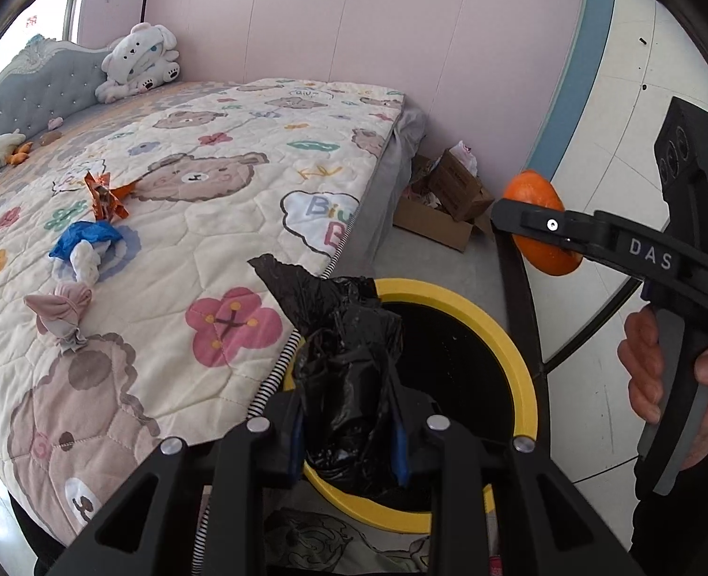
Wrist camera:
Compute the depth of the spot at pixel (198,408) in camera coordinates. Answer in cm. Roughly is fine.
17
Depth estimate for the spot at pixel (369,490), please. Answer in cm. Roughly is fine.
8
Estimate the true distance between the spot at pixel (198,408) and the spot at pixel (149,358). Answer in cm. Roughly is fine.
6
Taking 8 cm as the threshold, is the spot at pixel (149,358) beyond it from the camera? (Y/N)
Y
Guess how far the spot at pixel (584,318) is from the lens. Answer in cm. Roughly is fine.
63
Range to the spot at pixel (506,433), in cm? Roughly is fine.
27
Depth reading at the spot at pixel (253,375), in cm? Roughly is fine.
21
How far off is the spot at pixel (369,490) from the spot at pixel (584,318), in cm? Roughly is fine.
86
